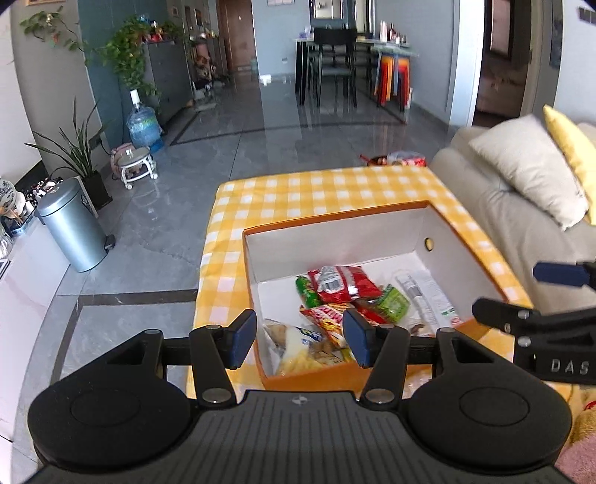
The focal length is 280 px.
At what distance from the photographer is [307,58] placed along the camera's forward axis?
8.507 feet

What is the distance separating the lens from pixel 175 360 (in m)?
0.091

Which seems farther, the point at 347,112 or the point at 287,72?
the point at 287,72

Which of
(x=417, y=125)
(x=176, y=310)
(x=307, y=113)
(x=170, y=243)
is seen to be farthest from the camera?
(x=307, y=113)

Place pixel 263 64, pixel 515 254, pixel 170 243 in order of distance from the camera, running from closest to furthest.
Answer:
pixel 515 254 → pixel 170 243 → pixel 263 64

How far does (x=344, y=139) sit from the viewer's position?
6.349ft

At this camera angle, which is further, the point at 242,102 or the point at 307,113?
the point at 242,102

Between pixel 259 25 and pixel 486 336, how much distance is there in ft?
16.052

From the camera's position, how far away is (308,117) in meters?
2.345

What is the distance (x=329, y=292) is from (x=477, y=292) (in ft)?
0.674

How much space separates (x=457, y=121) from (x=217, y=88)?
358.8 cm

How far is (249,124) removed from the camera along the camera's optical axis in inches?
90.60

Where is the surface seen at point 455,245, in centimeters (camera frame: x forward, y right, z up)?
(35.9, 22.4, 0.5)

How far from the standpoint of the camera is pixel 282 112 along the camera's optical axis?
2.511 meters

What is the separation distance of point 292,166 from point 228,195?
3.485 ft

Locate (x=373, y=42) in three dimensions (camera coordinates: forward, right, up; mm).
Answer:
(2207, 757, 2126)

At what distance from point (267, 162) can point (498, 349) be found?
162.6 centimetres

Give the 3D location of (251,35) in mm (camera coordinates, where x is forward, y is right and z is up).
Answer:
(4263, -956, 4244)

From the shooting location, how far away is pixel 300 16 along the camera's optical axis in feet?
10.726

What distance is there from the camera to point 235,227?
0.554 meters

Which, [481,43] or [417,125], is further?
[417,125]

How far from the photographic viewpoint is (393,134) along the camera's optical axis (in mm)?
2022

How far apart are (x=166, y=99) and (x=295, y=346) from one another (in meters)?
2.899
